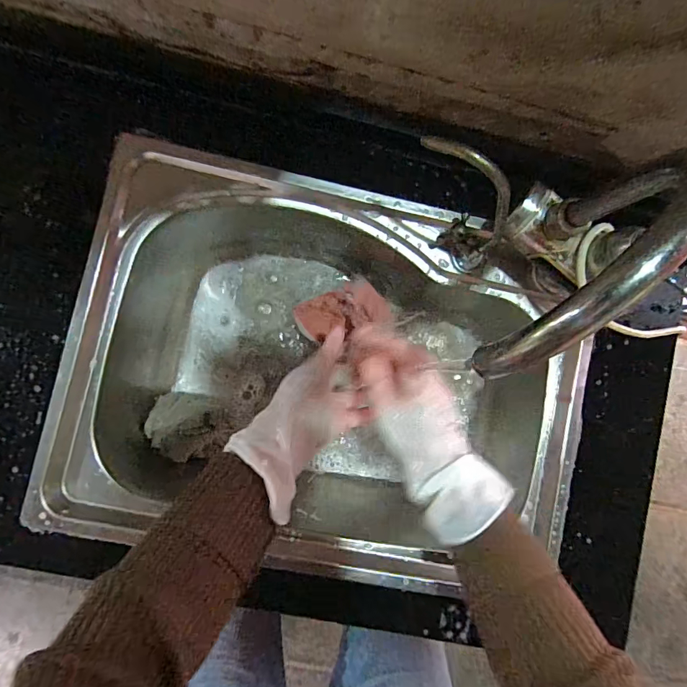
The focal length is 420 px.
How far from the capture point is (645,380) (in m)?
0.485

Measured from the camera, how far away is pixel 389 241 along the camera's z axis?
1.611 ft

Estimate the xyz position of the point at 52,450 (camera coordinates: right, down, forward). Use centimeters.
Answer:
(-30.0, 10.9, 46.1)

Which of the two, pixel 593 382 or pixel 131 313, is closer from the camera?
pixel 593 382

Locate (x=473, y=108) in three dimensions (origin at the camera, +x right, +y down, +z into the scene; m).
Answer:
(0.127, -0.231, 0.396)

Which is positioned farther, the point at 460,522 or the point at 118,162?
the point at 118,162

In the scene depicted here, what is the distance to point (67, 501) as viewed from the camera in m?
0.469

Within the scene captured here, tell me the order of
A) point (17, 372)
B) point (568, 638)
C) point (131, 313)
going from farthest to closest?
point (131, 313) → point (17, 372) → point (568, 638)

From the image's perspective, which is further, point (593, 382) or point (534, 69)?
point (593, 382)

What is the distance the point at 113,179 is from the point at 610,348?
23.39 inches

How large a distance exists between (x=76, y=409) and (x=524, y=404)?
20.40 inches

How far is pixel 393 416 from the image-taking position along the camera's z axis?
408mm

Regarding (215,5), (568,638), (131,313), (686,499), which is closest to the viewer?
(568,638)

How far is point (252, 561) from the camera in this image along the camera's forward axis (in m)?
0.372

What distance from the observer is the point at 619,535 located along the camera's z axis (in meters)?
0.481

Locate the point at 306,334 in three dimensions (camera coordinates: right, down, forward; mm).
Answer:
(-53, -15, 622)

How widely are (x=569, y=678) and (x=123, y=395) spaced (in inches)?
22.44

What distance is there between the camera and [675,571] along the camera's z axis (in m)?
1.263

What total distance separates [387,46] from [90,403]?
45.7 centimetres

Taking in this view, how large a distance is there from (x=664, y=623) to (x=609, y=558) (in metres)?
1.201

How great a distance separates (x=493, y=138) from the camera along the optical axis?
444mm

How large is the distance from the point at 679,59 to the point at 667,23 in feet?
0.123

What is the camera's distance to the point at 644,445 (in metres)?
0.485
